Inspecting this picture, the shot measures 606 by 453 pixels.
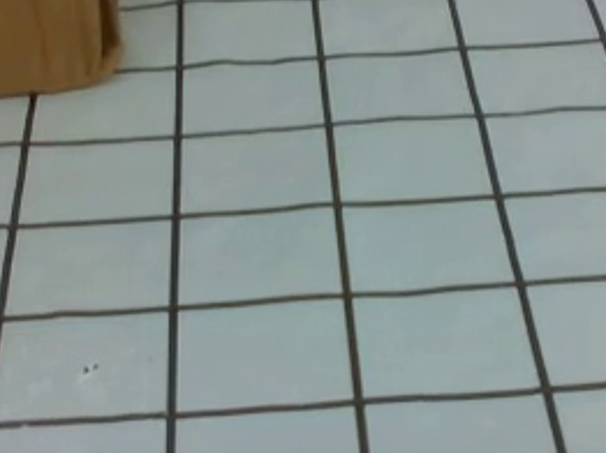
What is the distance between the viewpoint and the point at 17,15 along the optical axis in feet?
1.483

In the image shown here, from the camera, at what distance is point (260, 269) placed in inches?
16.11

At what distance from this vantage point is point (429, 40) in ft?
1.642

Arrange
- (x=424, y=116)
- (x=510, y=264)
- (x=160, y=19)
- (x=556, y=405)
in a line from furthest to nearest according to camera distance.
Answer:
(x=160, y=19) > (x=424, y=116) > (x=510, y=264) > (x=556, y=405)

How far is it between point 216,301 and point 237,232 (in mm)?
31

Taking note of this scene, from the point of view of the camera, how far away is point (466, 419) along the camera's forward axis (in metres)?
0.363

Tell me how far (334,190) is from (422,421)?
0.099 metres

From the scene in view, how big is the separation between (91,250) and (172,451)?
3.31 inches

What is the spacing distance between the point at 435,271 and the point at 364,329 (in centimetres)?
3.2

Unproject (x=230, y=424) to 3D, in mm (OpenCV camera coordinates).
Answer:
(-19, 52, 363)

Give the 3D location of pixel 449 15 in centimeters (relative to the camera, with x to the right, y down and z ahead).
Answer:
(5.3, -7.7, 51.3)

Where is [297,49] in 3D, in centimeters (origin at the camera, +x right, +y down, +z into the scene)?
(-0.2, -6.2, 49.9)

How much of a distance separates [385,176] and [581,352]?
0.093 metres

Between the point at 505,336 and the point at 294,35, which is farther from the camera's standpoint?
the point at 294,35

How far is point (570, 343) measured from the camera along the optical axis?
0.384 meters

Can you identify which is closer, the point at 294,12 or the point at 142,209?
the point at 142,209

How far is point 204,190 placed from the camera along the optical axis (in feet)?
1.436

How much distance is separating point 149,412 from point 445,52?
0.192 meters

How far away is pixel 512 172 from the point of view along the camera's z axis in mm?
442

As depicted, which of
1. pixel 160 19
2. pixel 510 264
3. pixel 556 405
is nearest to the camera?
pixel 556 405

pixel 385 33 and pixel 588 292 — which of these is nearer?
pixel 588 292

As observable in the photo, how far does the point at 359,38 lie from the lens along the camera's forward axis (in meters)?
0.503

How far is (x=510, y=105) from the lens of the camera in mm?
469
